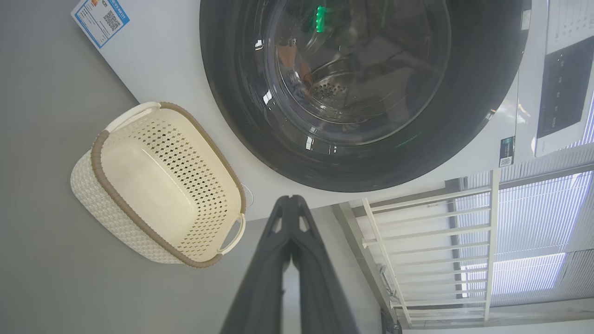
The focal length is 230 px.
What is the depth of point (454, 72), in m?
0.331
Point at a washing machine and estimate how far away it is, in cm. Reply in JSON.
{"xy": [359, 99], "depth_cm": 41.7}
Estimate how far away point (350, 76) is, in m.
0.403
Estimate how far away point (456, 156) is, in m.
0.420
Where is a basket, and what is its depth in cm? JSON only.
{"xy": [155, 183], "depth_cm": 48.5}
